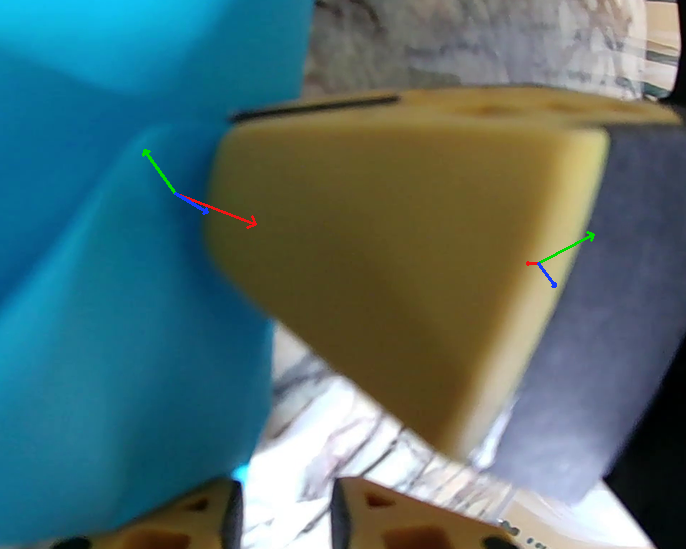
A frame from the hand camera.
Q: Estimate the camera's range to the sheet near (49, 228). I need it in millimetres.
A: 45
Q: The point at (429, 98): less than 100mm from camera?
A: Yes
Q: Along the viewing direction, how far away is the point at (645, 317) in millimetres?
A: 41
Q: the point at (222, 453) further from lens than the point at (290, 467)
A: No
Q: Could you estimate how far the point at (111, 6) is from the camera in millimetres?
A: 41
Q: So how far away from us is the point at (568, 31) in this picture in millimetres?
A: 161
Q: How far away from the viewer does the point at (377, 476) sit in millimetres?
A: 150
